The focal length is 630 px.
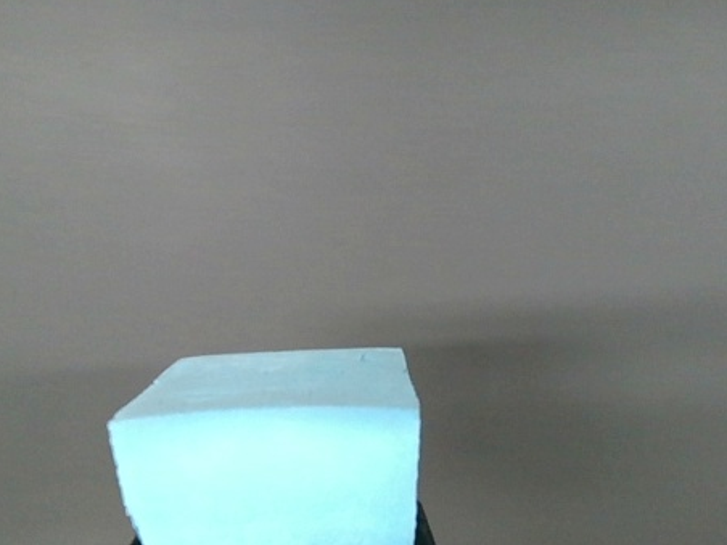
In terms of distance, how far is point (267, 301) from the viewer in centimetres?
33.1

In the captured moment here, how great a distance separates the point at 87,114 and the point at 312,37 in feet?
0.40

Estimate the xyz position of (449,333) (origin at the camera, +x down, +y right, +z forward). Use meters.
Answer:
(0.033, 0.046, 0.338)

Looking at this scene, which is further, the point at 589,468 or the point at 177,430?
the point at 589,468

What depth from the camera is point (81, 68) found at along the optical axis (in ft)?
1.03

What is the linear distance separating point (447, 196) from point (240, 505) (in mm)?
242

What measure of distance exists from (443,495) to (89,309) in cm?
22.1

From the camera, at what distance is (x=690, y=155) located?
1.100ft

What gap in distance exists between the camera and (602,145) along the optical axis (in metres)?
0.33

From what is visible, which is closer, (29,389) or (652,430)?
(29,389)

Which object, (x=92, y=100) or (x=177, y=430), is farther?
(x=92, y=100)

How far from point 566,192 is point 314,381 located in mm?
241

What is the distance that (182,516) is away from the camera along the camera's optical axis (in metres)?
0.11

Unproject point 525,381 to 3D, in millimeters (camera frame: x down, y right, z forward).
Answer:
(60, 88, 343)

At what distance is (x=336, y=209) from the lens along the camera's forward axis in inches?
12.92

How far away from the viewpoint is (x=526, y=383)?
343 millimetres

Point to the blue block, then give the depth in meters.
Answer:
(269,492), 0.114 meters

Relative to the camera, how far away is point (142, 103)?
31.7cm
